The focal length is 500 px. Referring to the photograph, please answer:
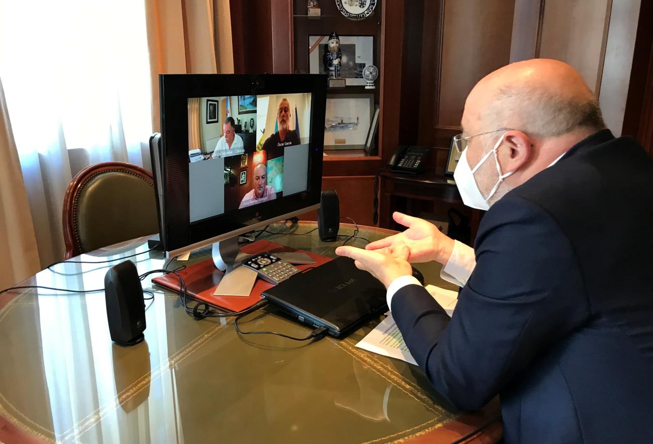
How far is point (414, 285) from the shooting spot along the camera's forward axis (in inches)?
41.7

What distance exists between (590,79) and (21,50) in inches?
95.6

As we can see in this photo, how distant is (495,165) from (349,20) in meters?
1.92

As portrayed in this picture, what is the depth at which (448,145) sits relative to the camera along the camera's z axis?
286cm

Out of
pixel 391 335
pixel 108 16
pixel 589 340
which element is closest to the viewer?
pixel 589 340

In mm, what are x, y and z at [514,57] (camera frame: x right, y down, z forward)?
(934, -817, 2504)

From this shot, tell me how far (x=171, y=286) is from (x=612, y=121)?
76.6 inches

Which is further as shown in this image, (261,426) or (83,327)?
(83,327)

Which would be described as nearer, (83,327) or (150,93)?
(83,327)

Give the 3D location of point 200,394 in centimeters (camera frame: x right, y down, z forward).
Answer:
(-23, 32, 93)

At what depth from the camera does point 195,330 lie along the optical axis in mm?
1154

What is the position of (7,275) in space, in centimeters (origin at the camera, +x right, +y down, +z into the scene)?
(-133, 22, 210)

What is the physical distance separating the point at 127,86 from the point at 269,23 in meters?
0.98

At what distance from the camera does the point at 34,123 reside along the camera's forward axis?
7.20 feet

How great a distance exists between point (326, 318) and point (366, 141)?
183 centimetres

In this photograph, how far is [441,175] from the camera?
2664 millimetres

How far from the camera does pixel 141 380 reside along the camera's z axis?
0.97 m

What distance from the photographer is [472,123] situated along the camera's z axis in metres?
1.03

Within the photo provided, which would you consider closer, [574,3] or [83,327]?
[83,327]

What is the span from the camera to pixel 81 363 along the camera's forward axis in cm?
103

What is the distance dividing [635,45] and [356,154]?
138cm

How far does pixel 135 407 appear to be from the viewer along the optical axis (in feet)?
2.94

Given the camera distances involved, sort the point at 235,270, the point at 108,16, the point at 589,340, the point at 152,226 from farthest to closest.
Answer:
1. the point at 108,16
2. the point at 152,226
3. the point at 235,270
4. the point at 589,340
